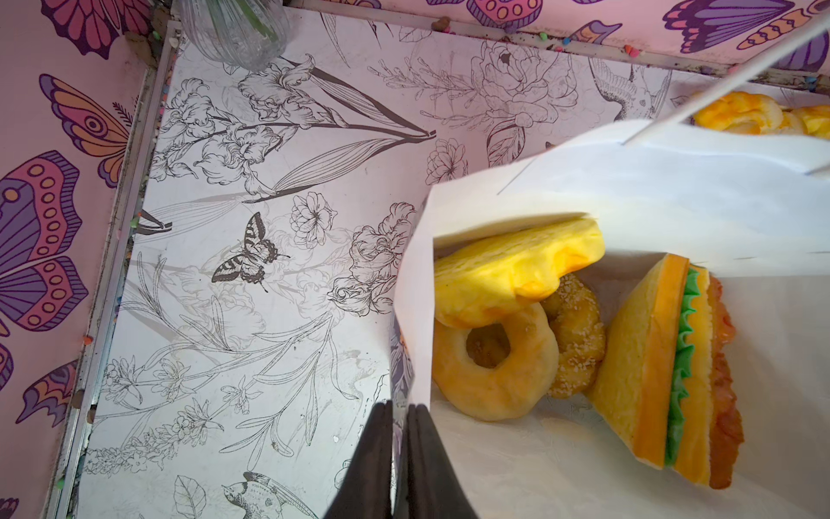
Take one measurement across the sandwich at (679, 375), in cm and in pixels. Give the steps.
True span ≈ 12.8 cm
Endpoints: (650, 465), (712, 276)
Span in pixels = √((712 − 650)² + (465 − 276)²) = 199 px
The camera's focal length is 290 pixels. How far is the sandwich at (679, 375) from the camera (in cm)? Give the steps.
Distance from the camera = focal length × true span ÷ span in pixels = 290 × 12.8 ÷ 199 = 18.7 cm
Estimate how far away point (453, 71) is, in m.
0.376
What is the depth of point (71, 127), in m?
0.333
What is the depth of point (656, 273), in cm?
21.2
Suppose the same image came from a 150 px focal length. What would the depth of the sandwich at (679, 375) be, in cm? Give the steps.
Distance from the camera = focal length × true span ÷ span in pixels = 150 × 12.8 ÷ 199 = 9.6 cm
